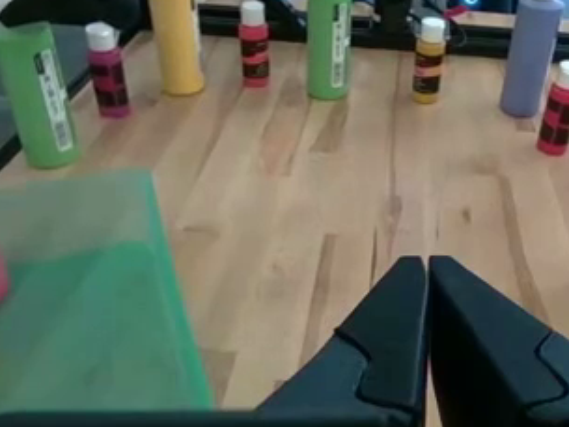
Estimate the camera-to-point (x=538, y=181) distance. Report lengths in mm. about 587 millimetres
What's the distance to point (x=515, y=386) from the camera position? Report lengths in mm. about 60 millimetres
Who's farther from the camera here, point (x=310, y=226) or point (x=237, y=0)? point (x=237, y=0)
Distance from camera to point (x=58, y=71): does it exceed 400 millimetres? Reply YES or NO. YES
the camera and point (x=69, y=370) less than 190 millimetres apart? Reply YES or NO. NO
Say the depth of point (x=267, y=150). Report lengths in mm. about 643 millimetres
